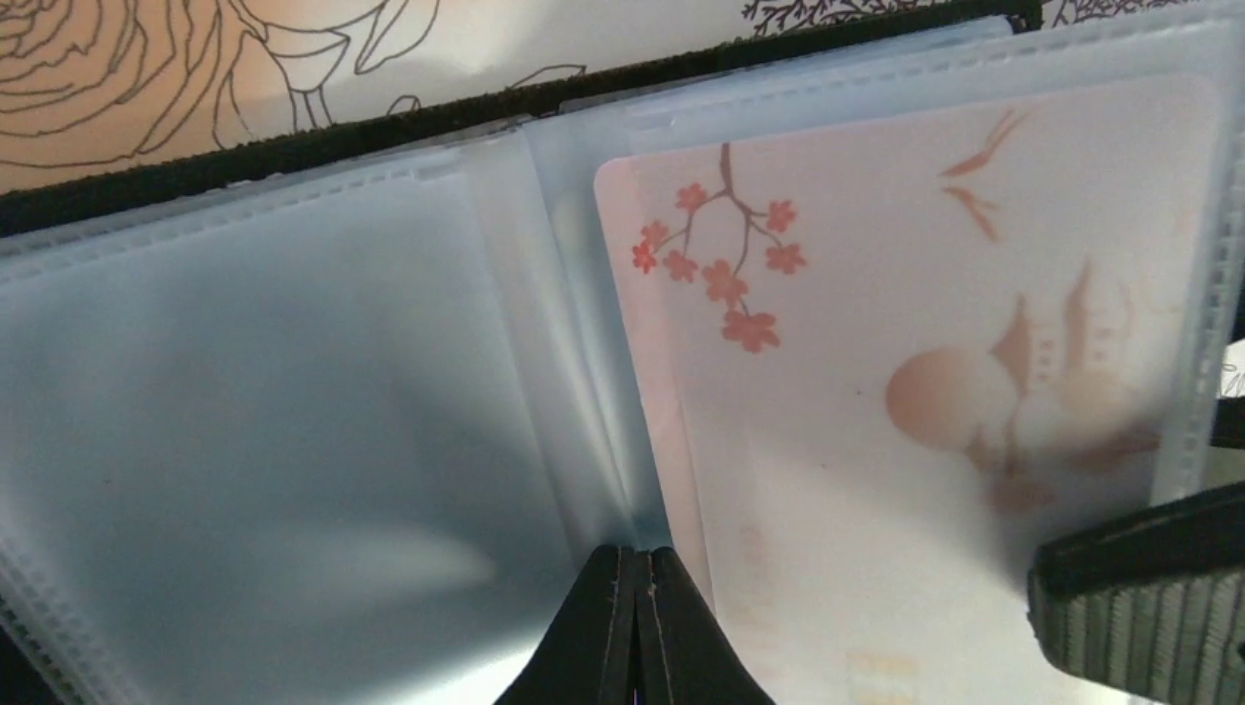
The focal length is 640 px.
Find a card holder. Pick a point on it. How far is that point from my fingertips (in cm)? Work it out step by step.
Where the fingertips would meet: at (637, 580), depth ~ 9.5 cm
Card holder: at (369, 300), depth ~ 7.1 cm
Ahead = object depth - fingertip depth = 7.1 - 9.5 = -2.4 cm
Right of the fingertips ~ -3.1 cm
Down from the fingertips ~ -4.0 cm
Total distance = sqrt(ahead**2 + right**2 + down**2) = sqrt((-2.4)**2 + (-3.1)**2 + (-4.0)**2) = 5.6 cm
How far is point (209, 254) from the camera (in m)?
0.065
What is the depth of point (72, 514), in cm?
6.7
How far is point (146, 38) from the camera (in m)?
0.060
